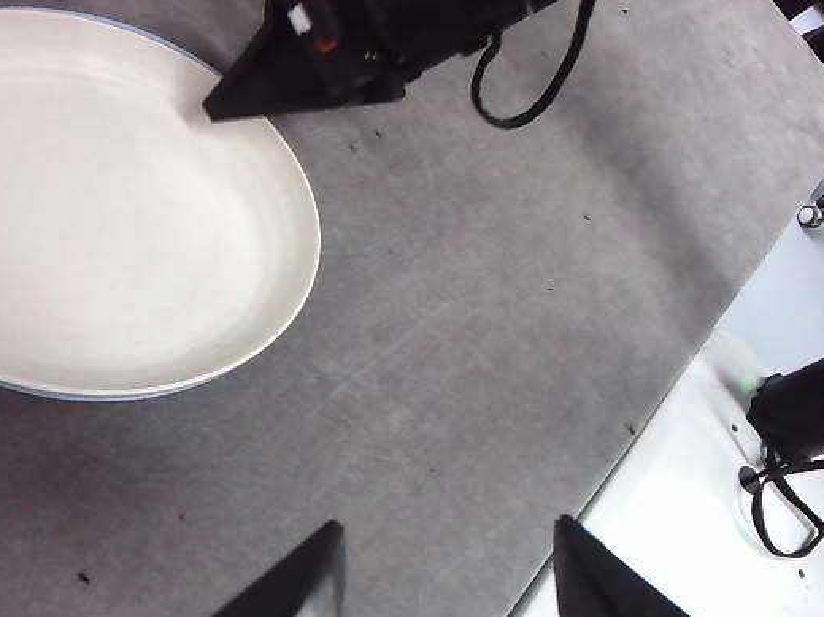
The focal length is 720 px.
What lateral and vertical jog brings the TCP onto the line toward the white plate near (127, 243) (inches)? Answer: 5.8 to the left, then 0.4 up
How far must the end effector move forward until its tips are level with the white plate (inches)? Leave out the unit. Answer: 8.7
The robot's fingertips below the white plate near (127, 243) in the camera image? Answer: yes
